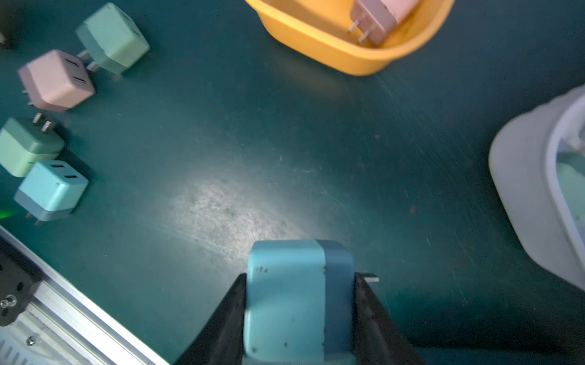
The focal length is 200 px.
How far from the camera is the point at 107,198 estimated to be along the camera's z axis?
229 mm

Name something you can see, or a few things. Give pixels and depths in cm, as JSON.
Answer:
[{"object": "teal plug", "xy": [285, 300], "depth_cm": 8.3}, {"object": "bare counter", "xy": [316, 142], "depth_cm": 21.3}]

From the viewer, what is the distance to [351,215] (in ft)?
0.700

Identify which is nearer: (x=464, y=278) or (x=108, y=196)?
(x=464, y=278)

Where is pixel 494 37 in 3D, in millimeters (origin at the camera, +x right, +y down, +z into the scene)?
(198, -124, 199)

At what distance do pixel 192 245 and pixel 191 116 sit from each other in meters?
0.131

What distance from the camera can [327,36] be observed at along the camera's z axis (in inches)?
5.76

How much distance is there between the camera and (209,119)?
0.219 metres

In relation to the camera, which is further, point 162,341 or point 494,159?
point 162,341

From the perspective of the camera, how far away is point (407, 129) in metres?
0.207

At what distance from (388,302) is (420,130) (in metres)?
0.168

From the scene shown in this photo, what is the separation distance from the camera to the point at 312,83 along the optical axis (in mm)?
211

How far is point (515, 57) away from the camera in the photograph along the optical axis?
0.199 m

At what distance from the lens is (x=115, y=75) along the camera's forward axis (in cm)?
22.4

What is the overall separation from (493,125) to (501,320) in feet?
0.602

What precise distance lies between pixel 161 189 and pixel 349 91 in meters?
0.223

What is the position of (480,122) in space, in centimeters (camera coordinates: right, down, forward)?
(18.6, -4.8, 20.2)
